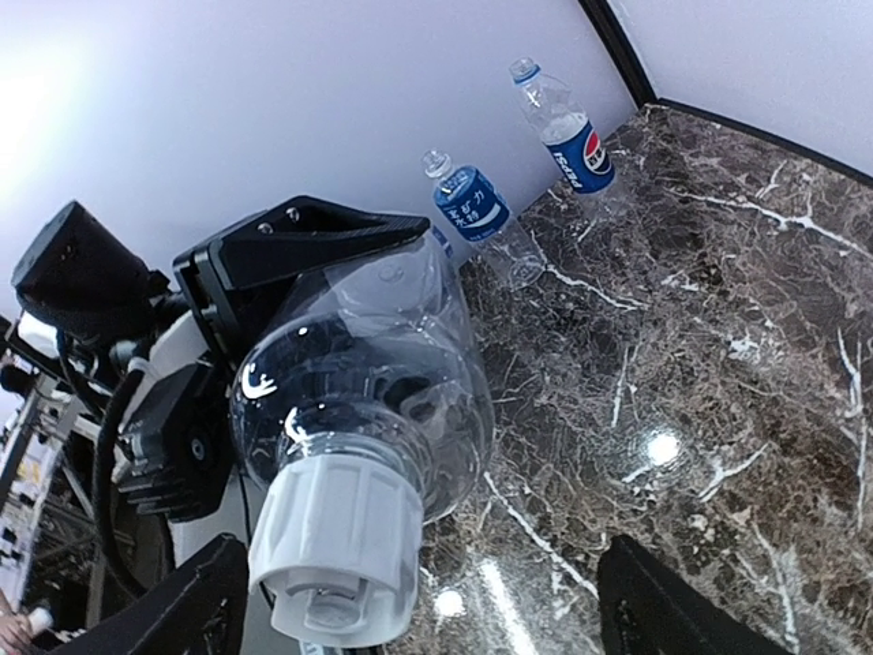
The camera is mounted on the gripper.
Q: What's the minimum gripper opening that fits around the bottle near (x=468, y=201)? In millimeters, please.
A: 63 millimeters
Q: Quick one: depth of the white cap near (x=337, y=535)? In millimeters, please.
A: 68 millimeters
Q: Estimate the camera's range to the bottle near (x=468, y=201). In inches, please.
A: 19.6 inches
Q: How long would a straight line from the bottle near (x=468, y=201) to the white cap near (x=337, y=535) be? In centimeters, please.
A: 46.6 centimeters
